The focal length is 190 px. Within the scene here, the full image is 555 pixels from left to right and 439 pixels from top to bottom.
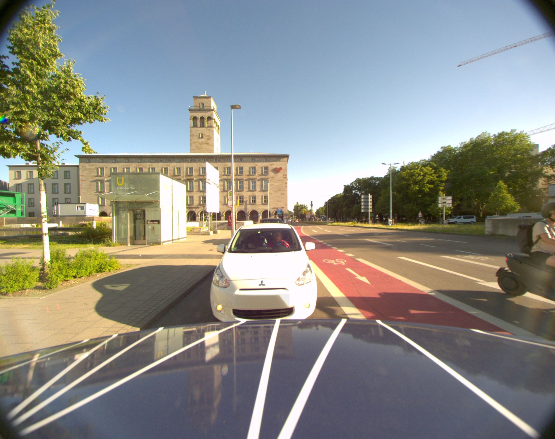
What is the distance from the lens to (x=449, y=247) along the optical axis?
982cm

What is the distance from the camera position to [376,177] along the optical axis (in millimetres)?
75112

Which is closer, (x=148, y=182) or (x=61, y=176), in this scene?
(x=148, y=182)

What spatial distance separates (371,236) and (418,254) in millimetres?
8505

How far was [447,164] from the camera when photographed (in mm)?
60930

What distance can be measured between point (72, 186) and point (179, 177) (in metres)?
33.5

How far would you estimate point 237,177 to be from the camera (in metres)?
55.8

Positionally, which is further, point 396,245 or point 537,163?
point 537,163

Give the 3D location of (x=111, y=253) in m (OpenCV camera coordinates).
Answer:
(-7.90, 1.52, 9.22)

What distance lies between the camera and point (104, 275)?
547 cm

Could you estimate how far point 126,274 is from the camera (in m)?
5.85

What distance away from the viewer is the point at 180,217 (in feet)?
45.3

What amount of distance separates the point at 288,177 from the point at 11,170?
82.0 meters

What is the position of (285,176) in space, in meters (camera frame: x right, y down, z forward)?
(1.99, -12.82, 56.03)

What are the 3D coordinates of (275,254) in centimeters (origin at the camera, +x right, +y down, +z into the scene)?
(-7, 76, 443)

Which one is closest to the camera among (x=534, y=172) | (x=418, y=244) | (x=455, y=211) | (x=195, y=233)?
(x=418, y=244)

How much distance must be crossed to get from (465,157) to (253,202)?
63.3 meters

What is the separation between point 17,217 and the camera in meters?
42.4

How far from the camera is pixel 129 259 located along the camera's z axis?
787cm

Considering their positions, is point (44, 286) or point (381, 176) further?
point (381, 176)

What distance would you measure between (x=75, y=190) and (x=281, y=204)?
61.9 meters

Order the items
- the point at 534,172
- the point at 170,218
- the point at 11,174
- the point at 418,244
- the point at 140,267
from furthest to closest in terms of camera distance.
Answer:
the point at 11,174, the point at 534,172, the point at 170,218, the point at 418,244, the point at 140,267

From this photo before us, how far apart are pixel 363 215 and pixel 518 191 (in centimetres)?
4008
